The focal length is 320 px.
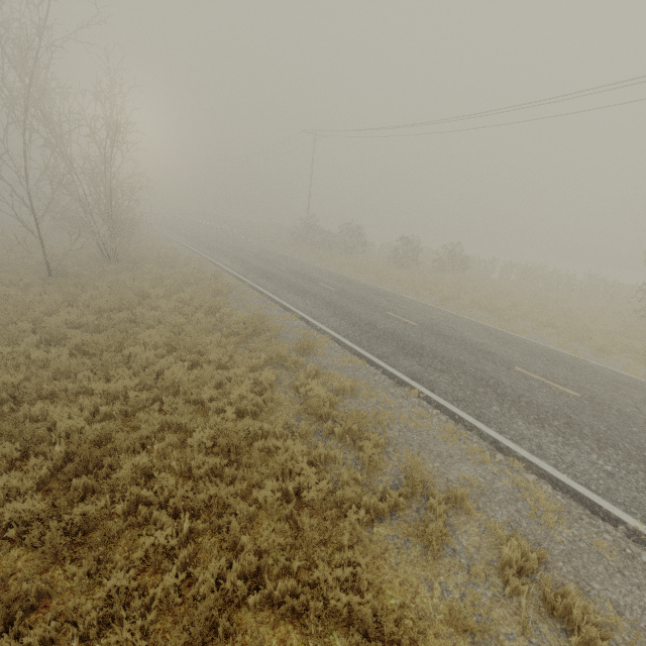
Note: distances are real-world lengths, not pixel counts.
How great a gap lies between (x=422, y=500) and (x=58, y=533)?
536 centimetres

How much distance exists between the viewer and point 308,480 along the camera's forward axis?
214 inches

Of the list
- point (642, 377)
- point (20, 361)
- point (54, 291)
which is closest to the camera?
point (20, 361)

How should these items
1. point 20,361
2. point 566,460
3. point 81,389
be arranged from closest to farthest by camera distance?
point 566,460 < point 81,389 < point 20,361

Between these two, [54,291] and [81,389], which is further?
[54,291]

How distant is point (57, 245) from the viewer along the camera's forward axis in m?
24.5

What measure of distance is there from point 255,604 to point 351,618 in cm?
118

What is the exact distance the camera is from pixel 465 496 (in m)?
5.36

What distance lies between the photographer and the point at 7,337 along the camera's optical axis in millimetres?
9250

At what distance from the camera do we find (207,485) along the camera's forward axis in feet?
16.1

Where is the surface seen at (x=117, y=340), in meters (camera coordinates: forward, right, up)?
(9.75, -6.20, -0.53)

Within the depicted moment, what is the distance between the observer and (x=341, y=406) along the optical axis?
7.96m

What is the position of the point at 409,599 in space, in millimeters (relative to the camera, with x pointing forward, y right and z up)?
(4203, 1123, -3592)

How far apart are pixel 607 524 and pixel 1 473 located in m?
10.0

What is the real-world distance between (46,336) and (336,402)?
8971 millimetres

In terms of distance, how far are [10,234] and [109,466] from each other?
33.7 m

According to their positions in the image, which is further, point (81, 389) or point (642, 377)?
point (642, 377)

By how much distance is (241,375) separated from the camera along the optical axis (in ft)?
28.6

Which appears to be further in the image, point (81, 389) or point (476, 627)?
point (81, 389)

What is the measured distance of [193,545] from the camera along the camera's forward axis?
4344 millimetres

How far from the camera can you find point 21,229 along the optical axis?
3077 cm
